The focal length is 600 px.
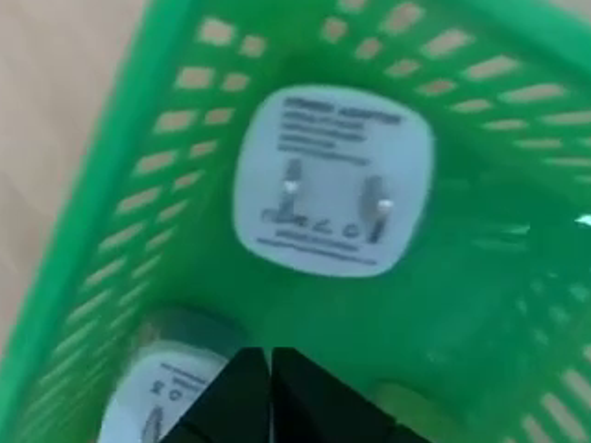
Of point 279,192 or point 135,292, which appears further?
point 135,292

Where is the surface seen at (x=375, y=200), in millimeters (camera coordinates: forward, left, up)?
(95, -12, 3)

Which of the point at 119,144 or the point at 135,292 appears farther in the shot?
the point at 135,292

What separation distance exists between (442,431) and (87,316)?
0.09 meters

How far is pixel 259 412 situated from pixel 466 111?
0.07 m

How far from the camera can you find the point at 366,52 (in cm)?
11.1

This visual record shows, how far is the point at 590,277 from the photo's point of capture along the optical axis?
0.14 m

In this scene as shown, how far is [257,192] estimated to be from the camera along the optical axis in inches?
3.71

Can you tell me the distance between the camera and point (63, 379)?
0.349 feet

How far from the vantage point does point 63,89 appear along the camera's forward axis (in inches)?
5.10

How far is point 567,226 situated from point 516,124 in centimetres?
3.7

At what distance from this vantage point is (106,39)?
12.7cm

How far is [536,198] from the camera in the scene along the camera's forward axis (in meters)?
0.13

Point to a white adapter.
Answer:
[335, 183]

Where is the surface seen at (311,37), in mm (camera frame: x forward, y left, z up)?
(114, -2, 33)

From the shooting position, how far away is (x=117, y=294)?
4.39 inches

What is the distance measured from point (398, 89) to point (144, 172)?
2.11 inches
